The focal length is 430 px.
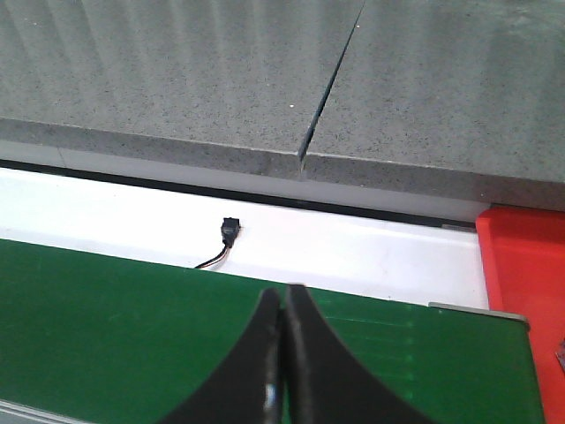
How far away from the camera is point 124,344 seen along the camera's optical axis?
0.357m

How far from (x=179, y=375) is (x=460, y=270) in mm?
322

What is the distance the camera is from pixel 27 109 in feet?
1.994

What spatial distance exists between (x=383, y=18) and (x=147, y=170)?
0.528 m

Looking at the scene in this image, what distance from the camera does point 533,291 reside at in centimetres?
46.1

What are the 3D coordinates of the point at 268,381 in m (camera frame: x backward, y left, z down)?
(-0.073, 0.002, 0.030)

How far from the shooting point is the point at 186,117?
0.575 meters

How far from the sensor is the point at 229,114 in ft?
1.892

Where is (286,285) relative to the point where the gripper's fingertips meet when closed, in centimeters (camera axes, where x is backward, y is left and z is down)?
(-27.1, -0.3, 4.3)

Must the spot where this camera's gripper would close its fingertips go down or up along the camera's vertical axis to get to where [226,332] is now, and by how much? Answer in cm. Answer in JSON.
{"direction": "down", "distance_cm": 7.6}

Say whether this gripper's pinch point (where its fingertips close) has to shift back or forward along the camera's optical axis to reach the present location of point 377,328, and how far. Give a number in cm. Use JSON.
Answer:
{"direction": "forward", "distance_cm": 24.1}

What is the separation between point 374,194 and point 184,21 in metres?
0.552

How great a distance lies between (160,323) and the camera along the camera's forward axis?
1.211 feet

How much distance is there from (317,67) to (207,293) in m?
0.423

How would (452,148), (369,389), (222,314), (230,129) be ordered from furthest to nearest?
(230,129) → (452,148) → (222,314) → (369,389)

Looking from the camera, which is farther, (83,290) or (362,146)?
(362,146)

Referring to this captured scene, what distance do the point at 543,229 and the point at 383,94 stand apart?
26.0cm

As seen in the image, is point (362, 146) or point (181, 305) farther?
point (362, 146)

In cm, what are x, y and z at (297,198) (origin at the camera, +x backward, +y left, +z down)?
(-57.4, -2.3, -0.5)

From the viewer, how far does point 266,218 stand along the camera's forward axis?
56.3 centimetres

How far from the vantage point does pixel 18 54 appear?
0.758 m

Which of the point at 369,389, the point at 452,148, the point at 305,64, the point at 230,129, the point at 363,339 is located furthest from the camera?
the point at 305,64

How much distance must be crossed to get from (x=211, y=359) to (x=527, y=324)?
0.257 metres

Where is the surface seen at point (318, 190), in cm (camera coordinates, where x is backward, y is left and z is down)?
(-55.5, -4.9, -1.5)

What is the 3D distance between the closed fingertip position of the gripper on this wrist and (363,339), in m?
0.256

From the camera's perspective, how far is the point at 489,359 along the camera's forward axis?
1.099ft

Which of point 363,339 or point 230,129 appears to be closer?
point 363,339
